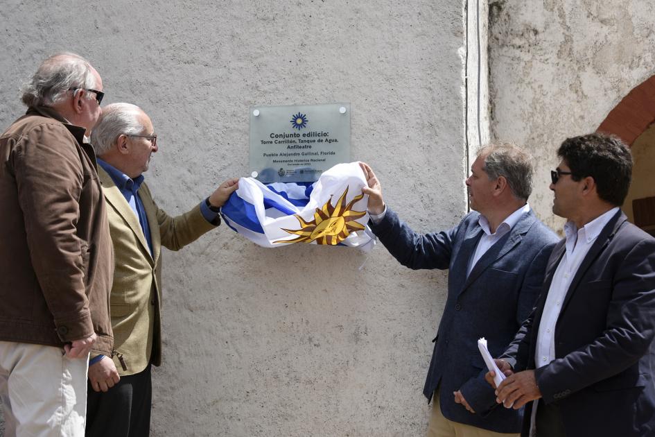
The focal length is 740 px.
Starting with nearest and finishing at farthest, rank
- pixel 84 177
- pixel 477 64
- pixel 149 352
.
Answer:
pixel 84 177, pixel 149 352, pixel 477 64

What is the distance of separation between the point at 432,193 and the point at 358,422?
124cm

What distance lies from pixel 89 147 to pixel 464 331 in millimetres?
1769

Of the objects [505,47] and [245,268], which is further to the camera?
[505,47]

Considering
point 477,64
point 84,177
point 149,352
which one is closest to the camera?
point 84,177

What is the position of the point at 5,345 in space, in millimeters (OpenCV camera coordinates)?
(-1159, 455, 2670)

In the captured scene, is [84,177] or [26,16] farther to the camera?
[26,16]

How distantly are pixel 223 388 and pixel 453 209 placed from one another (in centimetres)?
154

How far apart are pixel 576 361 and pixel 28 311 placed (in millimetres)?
1965

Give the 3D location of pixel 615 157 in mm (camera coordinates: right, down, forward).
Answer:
(1110, -237, 2865)

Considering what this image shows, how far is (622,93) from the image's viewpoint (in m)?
4.95

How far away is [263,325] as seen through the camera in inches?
155

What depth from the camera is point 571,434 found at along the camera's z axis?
2.70 metres

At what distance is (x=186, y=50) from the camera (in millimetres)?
4180

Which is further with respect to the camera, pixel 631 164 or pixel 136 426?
pixel 136 426

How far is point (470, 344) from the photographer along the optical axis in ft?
10.7

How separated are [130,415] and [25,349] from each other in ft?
2.77

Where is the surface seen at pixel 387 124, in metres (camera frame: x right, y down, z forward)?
(0.32, -0.50, 3.92)

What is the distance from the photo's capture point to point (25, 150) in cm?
270

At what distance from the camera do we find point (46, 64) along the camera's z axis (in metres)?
3.01

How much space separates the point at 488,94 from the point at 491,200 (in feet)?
5.23

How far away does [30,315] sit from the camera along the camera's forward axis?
2.65 meters

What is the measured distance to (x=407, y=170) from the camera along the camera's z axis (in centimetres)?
388
